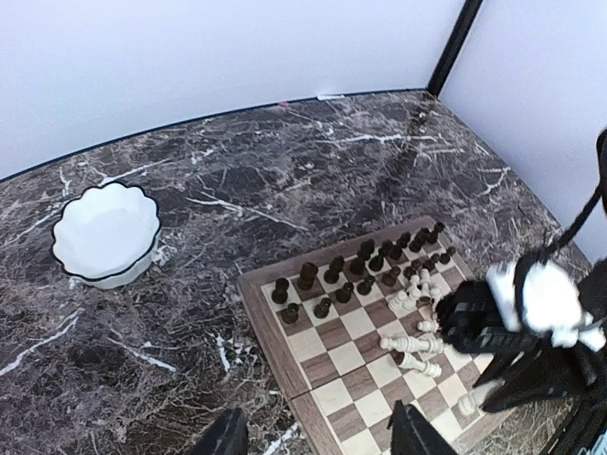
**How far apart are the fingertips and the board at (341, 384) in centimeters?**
24.2 cm

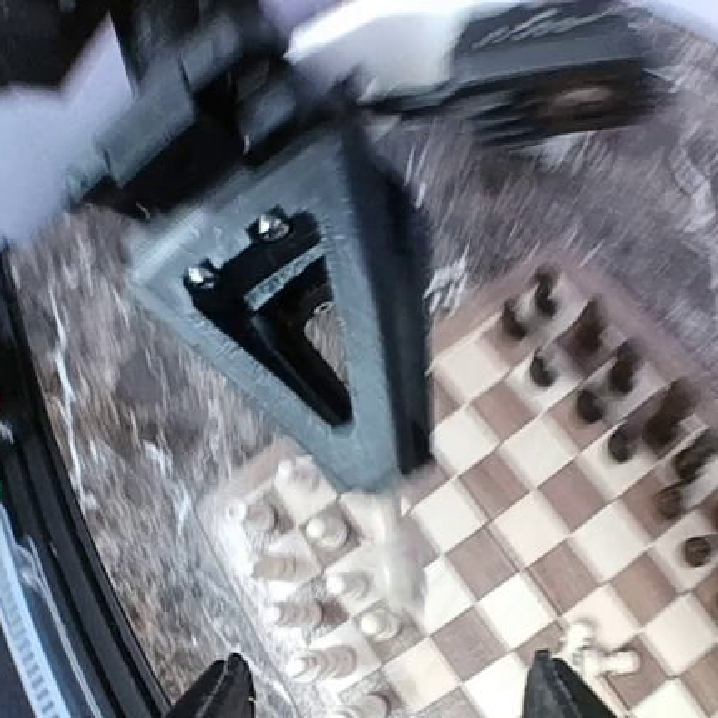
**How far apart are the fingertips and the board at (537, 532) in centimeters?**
20.0 cm

